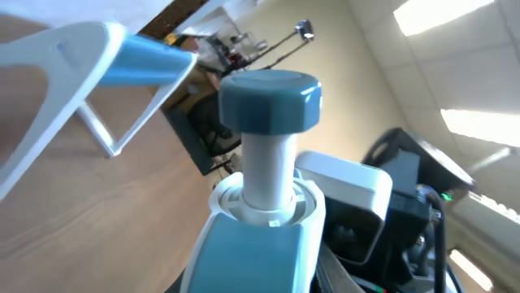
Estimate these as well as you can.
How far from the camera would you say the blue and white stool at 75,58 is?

around 26.0 centimetres

